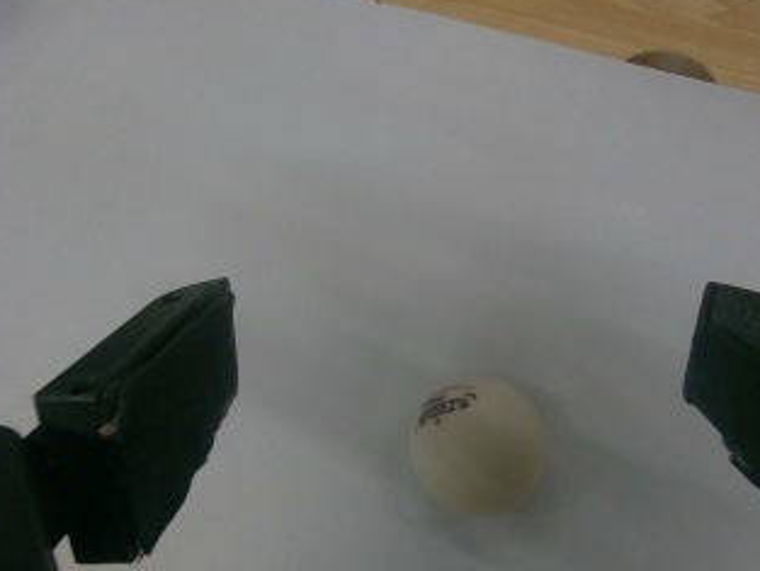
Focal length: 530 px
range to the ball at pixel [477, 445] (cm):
14
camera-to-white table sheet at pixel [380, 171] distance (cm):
24
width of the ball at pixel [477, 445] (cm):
4
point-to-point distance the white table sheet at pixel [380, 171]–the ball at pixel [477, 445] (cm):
13
